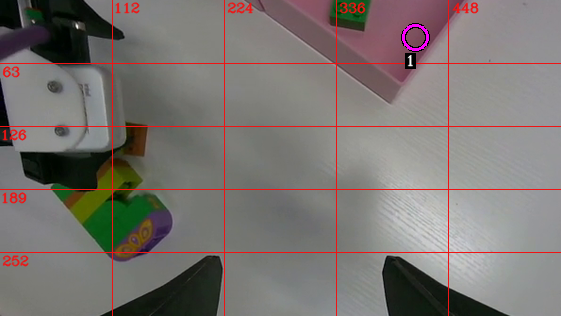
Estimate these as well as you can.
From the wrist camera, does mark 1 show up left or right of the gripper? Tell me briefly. To grasp mark 1, the jaws have to slide right.
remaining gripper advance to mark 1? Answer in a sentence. For the fingertips to be even with mark 1, the arm must advance 24.9 centimetres.
